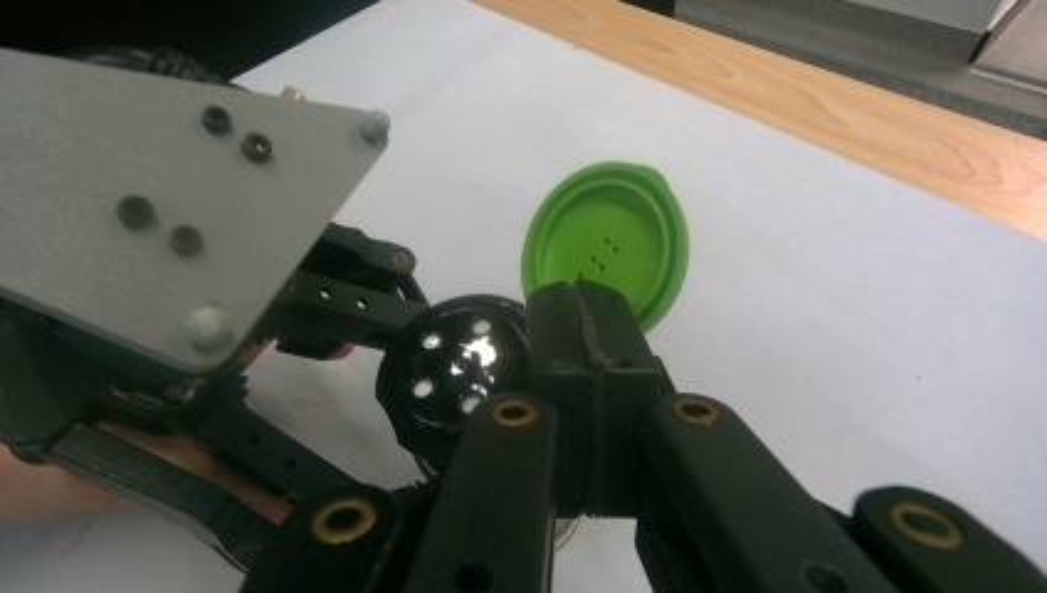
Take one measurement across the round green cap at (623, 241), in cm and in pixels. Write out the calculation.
Actual size ≈ 3.6 cm
Endpoints: (534, 215), (688, 261)
Apparent size = √((688 - 534)² + (261 - 215)²) = 161 px
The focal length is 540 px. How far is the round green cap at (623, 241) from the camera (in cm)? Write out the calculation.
Depth = focal length · actual size / apparent size = 540 · 3.6 / 161 = 12.1 cm
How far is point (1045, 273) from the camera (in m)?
0.223
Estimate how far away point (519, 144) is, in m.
0.319
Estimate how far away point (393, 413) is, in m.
0.114
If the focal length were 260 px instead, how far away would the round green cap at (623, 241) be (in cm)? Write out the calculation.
Depth = focal length · actual size / apparent size = 260 · 3.6 / 161 = 5.8 cm
